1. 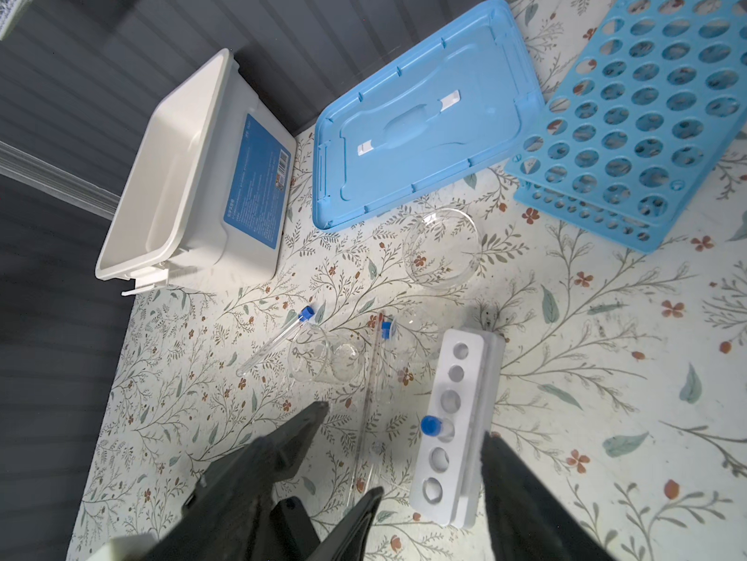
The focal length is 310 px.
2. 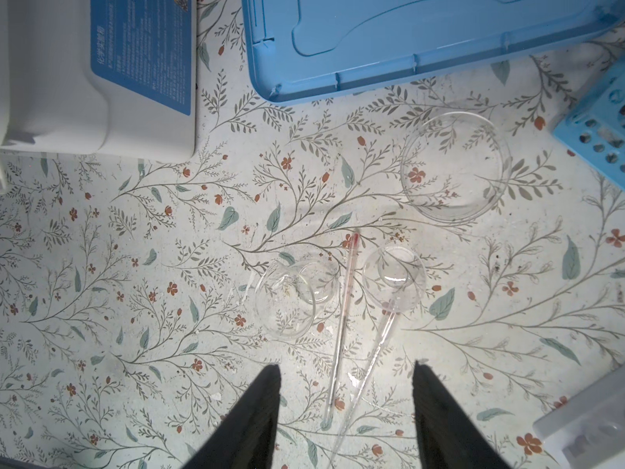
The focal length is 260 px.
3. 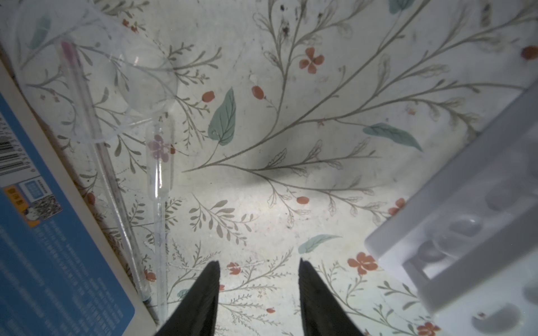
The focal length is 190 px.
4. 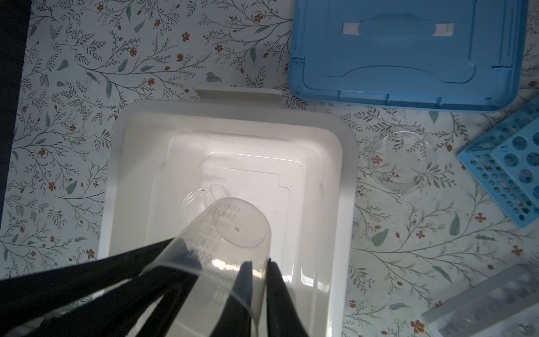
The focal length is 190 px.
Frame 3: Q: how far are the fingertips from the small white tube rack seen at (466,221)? About 11.5 centimeters straight-line.
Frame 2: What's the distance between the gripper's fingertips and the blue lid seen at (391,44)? Around 26.5 centimeters to the blue lid seen at (391,44).
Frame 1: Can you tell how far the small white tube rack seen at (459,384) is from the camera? Depth: 26.5 centimeters.
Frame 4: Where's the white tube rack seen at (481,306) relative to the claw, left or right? The white tube rack seen at (481,306)? right.
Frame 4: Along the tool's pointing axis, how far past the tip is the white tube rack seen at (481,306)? Roughly 9.2 centimeters ahead of the tips.
